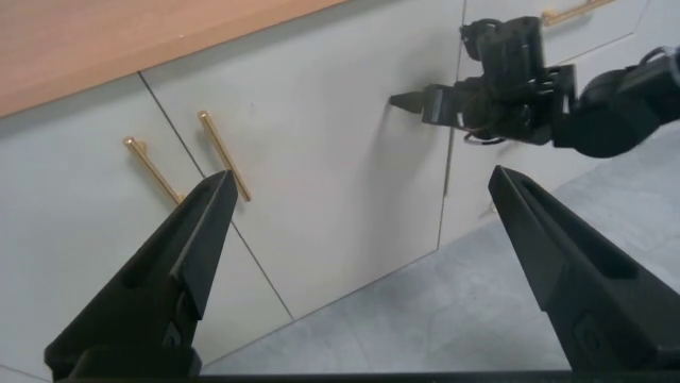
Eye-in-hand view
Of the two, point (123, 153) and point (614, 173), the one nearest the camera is point (123, 153).
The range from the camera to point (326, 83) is 45 centimetres.
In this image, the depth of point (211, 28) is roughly 35 centimetres.
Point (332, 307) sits 96 centimetres from the camera.
